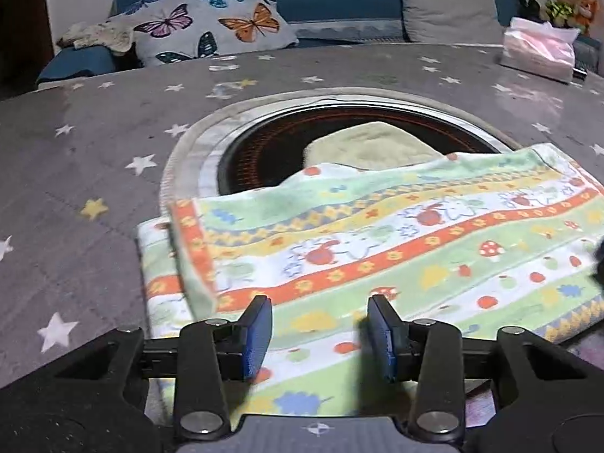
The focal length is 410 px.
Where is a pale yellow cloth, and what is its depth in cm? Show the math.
Pixel: (367, 149)
Endpoints: (307, 145), (428, 145)
Size in the image = 428 - 307 = 121 px
Physical size ≈ 9.6 cm
Distance from the camera = focal length × physical size / size in the image = 410 × 9.6 / 121 = 32.5 cm
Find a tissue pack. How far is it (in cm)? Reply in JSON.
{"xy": [538, 51], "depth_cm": 52.6}
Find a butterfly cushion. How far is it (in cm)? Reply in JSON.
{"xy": [209, 24], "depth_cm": 136.0}
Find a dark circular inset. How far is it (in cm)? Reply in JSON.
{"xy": [263, 152], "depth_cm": 31.3}
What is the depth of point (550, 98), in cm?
46.6
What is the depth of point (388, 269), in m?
0.19
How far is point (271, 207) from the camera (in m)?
0.23
